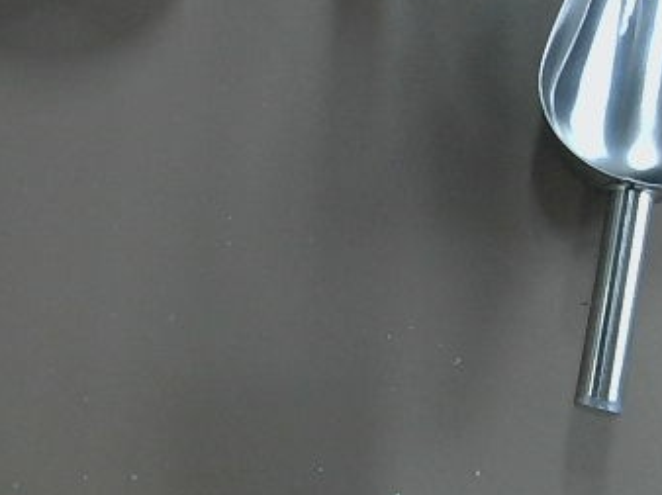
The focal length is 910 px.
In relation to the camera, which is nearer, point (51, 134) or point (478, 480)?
point (478, 480)

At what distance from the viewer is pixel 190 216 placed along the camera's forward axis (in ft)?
1.433

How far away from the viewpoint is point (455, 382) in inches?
16.16

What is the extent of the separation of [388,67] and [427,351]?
138 millimetres

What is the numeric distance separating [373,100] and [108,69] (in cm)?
13.4

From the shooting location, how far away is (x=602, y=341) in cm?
35.6

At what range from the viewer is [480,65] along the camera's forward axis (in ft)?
1.421

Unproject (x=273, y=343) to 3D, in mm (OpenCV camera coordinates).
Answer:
(-26, 44, 422)

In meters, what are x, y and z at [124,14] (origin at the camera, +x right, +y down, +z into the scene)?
(-0.104, -0.118, 0.458)

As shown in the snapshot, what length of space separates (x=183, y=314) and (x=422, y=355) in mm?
113

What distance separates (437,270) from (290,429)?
9.8 cm

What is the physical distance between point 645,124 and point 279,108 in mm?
172

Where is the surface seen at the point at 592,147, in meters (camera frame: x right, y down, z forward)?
(0.115, -0.044, 0.392)

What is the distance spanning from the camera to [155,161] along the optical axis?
1.454 feet

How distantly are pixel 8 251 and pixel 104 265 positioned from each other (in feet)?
0.157

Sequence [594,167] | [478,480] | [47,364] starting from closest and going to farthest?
[594,167], [478,480], [47,364]

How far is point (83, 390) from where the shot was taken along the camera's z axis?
429mm

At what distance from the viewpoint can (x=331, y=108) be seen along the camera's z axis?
1.436 feet

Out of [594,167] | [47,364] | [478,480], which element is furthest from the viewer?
[47,364]

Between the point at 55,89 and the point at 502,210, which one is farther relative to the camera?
the point at 55,89

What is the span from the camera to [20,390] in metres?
0.432

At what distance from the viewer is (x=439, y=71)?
0.435m

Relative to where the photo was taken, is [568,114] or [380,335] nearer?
[568,114]
